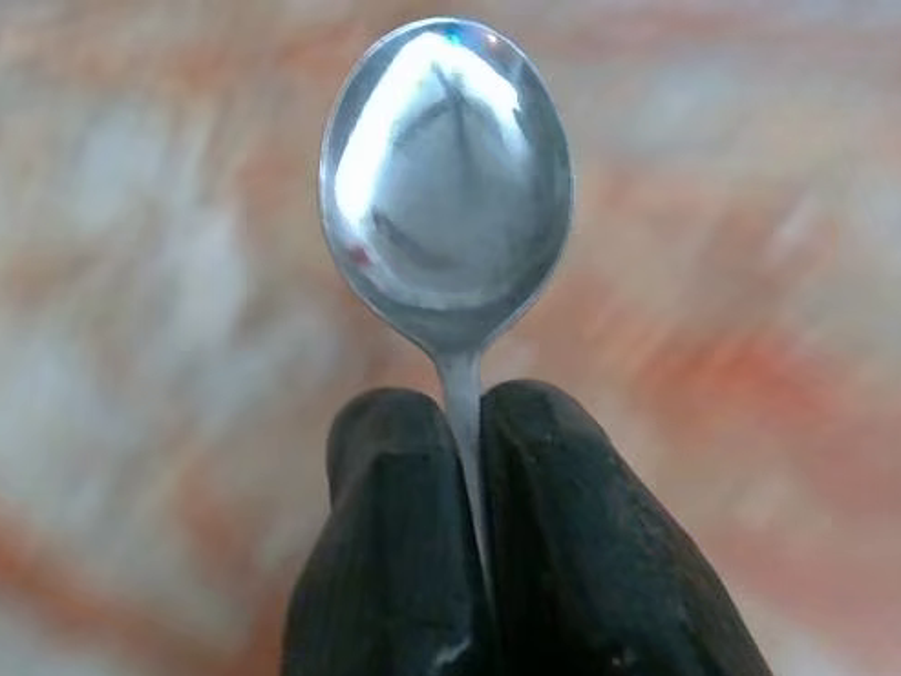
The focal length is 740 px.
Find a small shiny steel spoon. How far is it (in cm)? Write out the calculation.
Location: (446, 176)
Opposite edges: (323, 225), (538, 290)
Apparent span = sqrt((538 - 323)^2 + (290 - 225)^2) = 225 px
Actual span ≈ 3.6 cm
Depth = focal length * actual span / apparent span = 740 * 3.6 / 225 = 11.8 cm
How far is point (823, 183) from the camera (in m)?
0.241
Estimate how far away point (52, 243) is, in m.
0.202
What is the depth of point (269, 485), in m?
0.153
